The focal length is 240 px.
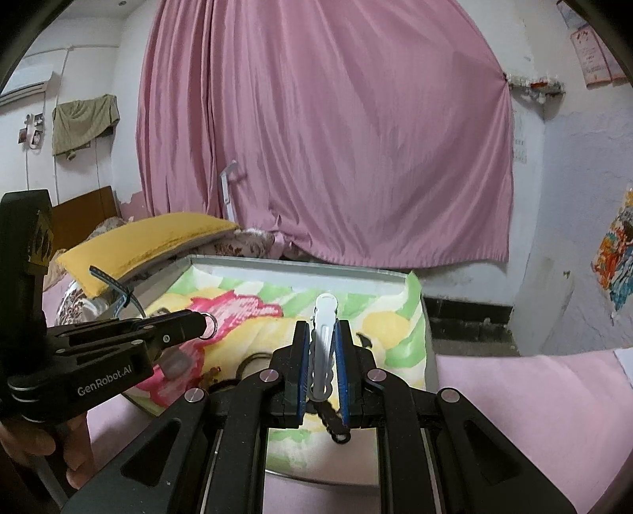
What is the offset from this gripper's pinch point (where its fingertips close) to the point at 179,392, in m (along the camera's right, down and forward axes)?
(-0.120, 0.071, 0.034)

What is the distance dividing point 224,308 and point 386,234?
104.2 cm

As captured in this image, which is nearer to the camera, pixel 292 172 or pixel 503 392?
pixel 503 392

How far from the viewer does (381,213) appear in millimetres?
1150

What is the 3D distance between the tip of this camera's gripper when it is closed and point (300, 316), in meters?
0.14

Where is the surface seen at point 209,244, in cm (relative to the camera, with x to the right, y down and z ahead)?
(-38.7, -7.7, 80.4)

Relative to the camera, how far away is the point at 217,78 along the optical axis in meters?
1.02

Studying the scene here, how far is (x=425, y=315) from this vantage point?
21.3cm

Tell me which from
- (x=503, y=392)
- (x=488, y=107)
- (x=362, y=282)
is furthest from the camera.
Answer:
(x=488, y=107)

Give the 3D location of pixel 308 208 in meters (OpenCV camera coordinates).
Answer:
(-0.051, -0.308, 1.274)

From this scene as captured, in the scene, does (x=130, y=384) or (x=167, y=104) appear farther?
(x=167, y=104)

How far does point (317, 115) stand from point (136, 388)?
1234mm

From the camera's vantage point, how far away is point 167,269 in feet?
1.07

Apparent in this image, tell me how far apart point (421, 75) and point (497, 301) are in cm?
128.2

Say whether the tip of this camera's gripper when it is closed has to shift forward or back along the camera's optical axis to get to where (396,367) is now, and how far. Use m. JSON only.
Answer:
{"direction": "forward", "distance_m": 0.062}

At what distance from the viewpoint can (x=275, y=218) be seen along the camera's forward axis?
134.2cm

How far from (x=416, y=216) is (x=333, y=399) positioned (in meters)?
1.09

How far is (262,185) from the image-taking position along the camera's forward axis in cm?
128.9

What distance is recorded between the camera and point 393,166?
1.03 m

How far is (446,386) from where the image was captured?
0.17 m

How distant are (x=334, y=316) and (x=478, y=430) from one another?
0.09 m

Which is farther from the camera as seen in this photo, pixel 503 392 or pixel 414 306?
pixel 414 306

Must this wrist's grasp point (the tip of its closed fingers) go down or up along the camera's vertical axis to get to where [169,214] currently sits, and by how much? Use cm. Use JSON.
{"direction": "up", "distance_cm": 23.7}

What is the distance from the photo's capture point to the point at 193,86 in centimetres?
103.0

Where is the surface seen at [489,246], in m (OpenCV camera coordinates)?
(0.872, -0.103, 1.017)

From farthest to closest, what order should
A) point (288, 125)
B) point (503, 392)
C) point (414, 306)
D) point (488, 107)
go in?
point (288, 125) → point (488, 107) → point (414, 306) → point (503, 392)

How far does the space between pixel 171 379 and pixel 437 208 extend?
1183 millimetres
